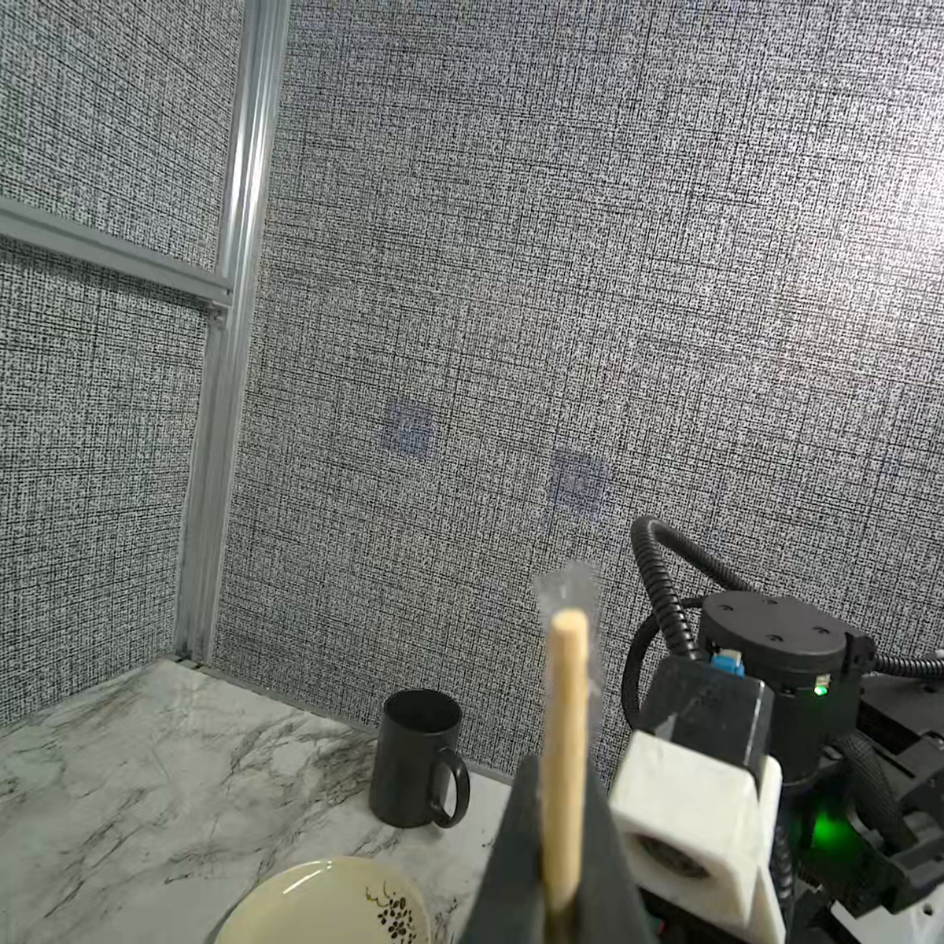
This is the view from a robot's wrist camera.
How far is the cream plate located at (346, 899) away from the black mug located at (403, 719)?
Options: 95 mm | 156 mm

156 mm

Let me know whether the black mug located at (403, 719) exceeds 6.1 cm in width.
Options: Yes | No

Yes

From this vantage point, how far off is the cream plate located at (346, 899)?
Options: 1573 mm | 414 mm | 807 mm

414 mm

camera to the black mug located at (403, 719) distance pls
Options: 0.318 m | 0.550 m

0.550 m

